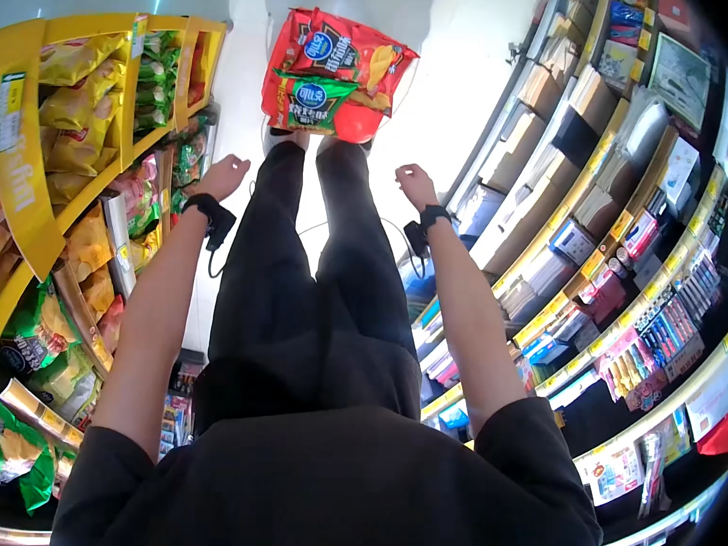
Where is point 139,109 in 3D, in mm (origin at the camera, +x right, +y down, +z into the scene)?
(-570, -432, 503)

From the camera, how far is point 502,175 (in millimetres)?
1072

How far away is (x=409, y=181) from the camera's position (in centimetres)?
54.2

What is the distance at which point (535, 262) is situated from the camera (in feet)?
2.919

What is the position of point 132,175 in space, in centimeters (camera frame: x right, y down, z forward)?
(-59.8, -25.9, 55.4)

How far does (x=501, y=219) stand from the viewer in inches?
40.27

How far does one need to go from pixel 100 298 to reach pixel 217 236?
41.7 centimetres

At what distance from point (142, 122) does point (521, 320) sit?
137.5cm

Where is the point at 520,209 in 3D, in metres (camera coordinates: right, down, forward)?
(0.590, -0.230, 0.960)

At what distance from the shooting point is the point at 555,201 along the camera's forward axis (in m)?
0.926

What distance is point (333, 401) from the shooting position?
35.3cm

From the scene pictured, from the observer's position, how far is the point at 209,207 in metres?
0.385

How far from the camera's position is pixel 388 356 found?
43.5cm

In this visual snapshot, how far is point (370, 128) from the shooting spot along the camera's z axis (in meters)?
0.646

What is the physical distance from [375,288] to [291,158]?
64.4 cm
